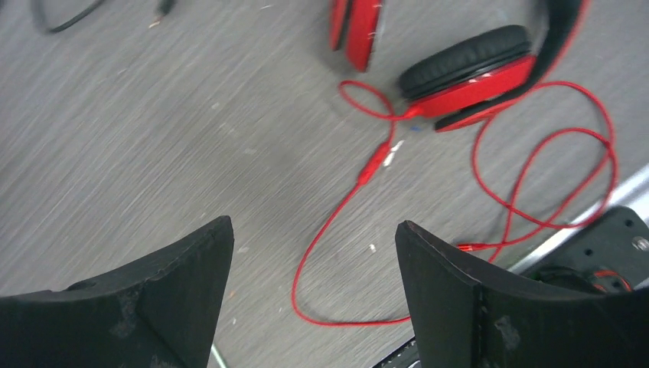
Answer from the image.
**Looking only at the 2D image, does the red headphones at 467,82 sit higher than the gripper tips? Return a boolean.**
true

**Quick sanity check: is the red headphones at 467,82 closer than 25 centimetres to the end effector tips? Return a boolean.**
true

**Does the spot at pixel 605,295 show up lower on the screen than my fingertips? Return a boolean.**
true

